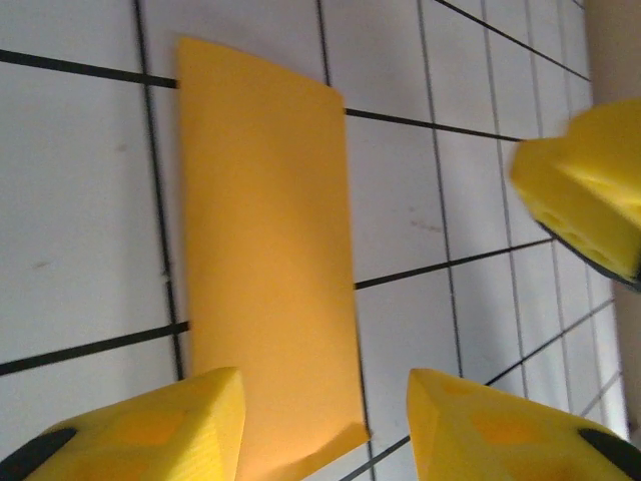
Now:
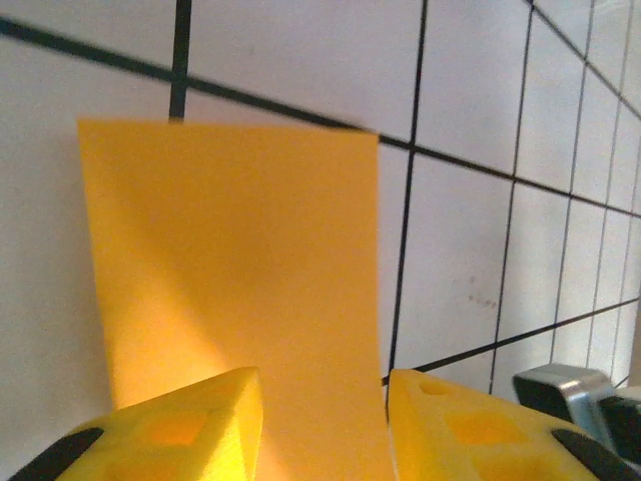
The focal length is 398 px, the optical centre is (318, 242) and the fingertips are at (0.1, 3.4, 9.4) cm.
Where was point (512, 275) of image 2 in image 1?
[451, 203]
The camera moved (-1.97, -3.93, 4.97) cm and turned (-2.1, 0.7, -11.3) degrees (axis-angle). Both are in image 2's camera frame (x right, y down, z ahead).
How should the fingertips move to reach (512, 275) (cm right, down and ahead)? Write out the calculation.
Same point in image 1: (451, 203)
Lens distortion: small
Corrected for the turn = (451, 203) rotated by (2.1, -0.7, 11.3) degrees = (453, 215)
Parallax in y = 215 - 275 = -60 px
Pixels from centre = 215 - 242 = -27 px
Depth = (focal length × move down - pixels from centre × move ahead) / parallax = (398 × (-3.93) - (-27) × 4.97) / (-60) = (-1564.14 - (-134.19)) / (-60) = -1429.95 / (-60) = 23.8 cm
Right of the camera = (x - centre x) × depth / focal length = (512 - 318) × 23.8 / 398 = 11.6 cm
Down from the camera = (y - centre y) × depth / focal length = (275 - 242) × 23.8 / 398 = 2.0 cm
Offset = (right, down, depth) - fingertips = (11.6, 2.0, 23.8) - (0.1, 3.4, 9.4) = (11.5, -1.4, 14.4) cm
Would the fingertips close on that exact spot? no
